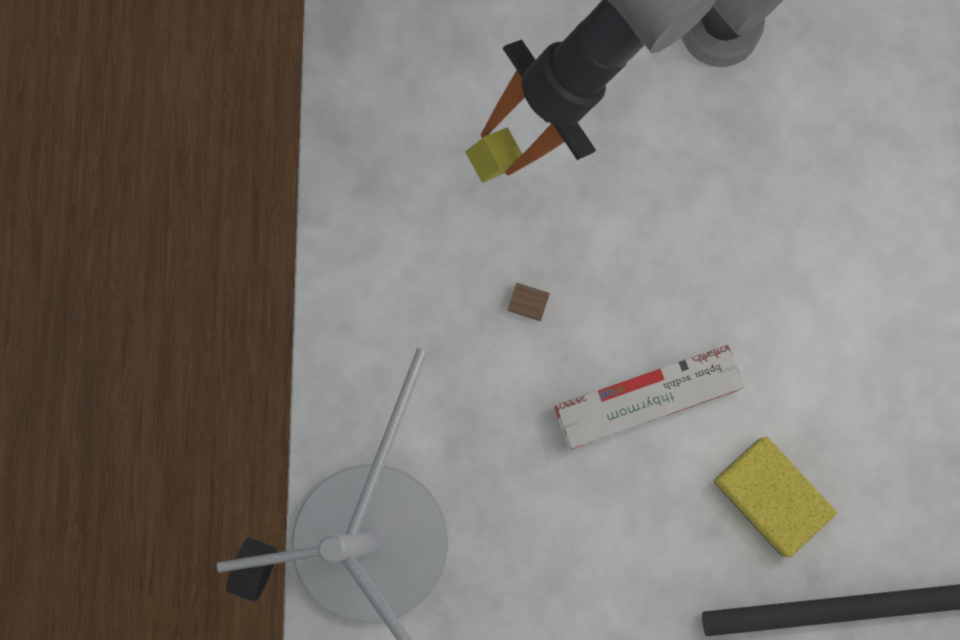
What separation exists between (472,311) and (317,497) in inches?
9.88

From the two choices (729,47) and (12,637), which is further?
(12,637)

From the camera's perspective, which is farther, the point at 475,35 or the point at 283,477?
the point at 283,477

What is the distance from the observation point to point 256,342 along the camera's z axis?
2258mm

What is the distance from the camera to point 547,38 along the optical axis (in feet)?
4.606

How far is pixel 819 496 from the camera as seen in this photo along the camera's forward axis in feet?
4.243

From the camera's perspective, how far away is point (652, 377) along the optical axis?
1.310 m

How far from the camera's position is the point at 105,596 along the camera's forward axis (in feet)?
7.187

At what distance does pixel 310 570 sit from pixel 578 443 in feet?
0.984

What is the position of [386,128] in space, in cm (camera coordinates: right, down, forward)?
(-10.1, -20.7, 138.9)

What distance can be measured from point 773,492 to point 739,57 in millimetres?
461

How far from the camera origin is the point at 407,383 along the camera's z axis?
43.31 inches

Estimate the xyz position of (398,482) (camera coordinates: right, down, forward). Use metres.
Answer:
(-0.083, 0.166, 1.316)

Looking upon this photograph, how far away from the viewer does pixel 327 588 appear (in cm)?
130.0

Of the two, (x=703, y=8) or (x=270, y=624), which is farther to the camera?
(x=270, y=624)

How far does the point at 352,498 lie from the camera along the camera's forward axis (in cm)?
131.3

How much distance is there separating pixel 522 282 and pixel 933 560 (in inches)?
20.01
